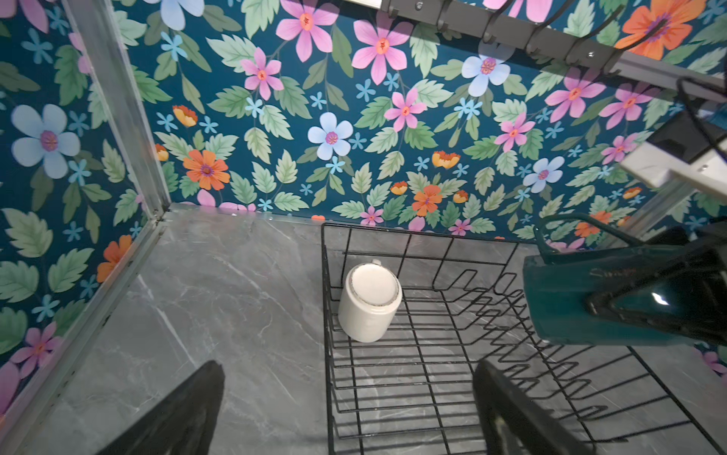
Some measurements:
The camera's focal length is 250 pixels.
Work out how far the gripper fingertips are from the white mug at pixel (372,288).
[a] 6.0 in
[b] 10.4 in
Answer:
b
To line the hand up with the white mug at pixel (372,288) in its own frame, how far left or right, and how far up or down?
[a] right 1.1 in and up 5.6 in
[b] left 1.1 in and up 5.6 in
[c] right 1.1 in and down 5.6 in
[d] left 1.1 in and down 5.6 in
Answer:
c
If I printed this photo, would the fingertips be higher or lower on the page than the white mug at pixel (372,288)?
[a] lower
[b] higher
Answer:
a
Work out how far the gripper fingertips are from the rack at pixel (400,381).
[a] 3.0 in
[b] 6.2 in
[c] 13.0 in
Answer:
c
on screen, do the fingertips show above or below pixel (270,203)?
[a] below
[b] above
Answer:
a
